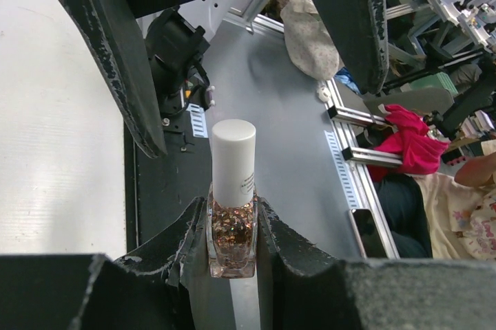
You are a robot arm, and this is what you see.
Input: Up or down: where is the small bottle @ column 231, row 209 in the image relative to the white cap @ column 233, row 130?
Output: Down.
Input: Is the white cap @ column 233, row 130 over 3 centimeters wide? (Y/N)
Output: N.
